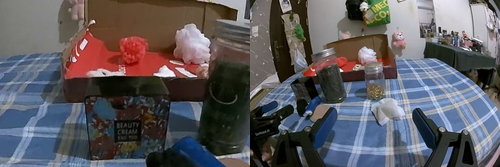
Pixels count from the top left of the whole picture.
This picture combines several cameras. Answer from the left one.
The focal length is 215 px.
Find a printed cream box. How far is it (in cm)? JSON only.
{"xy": [126, 128], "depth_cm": 17.8}
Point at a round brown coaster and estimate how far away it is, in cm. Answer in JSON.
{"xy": [245, 166], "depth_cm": 17.7}
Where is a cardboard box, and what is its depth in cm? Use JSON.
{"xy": [145, 17], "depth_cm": 46.9}
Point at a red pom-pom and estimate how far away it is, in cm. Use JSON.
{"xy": [132, 49], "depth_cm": 40.3}
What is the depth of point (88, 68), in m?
0.34
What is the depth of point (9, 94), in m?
0.29
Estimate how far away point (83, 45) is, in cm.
39.5
